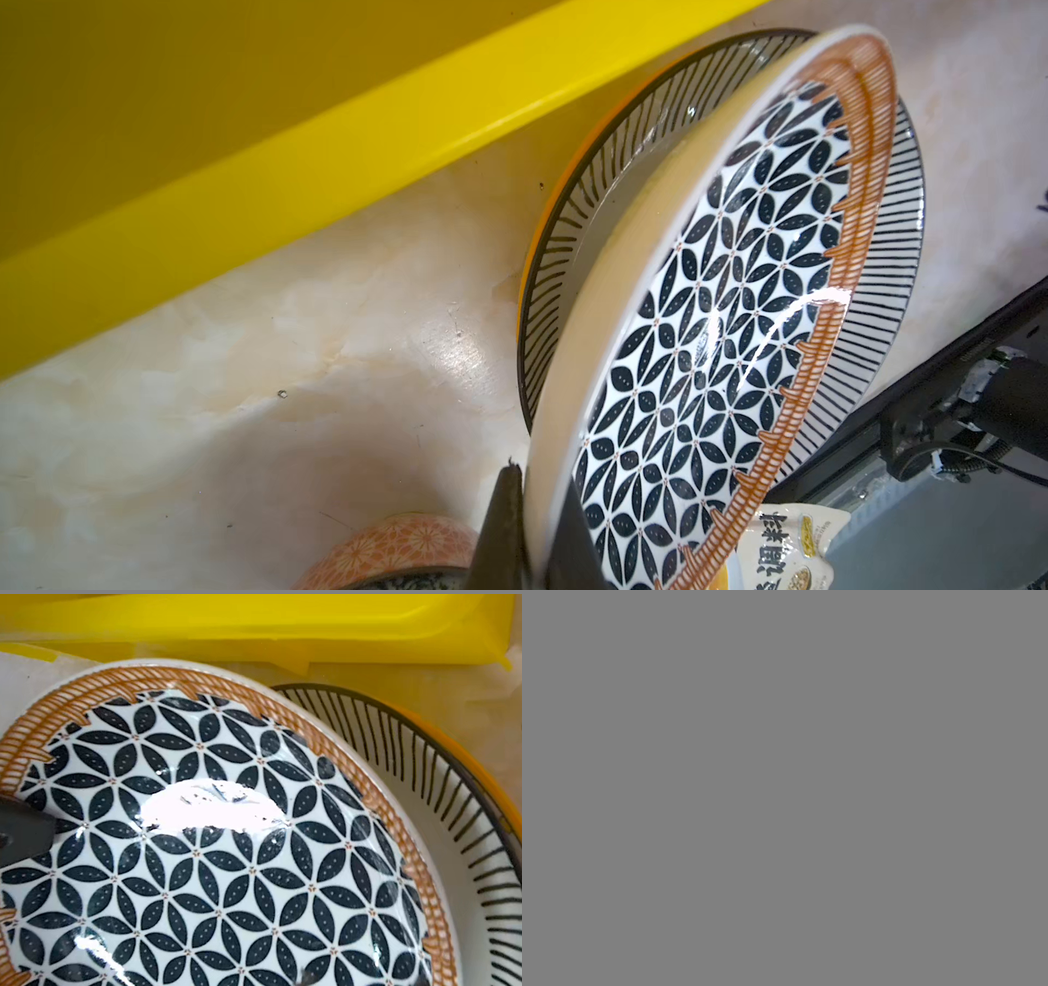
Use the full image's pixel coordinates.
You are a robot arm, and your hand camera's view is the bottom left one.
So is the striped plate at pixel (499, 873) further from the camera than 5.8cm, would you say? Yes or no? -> Yes.
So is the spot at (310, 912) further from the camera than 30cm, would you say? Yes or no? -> No.
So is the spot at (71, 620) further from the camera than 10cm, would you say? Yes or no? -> Yes.
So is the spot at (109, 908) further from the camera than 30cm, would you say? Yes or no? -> No.
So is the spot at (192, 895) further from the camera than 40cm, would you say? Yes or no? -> No.
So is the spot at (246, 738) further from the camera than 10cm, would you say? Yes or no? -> Yes.
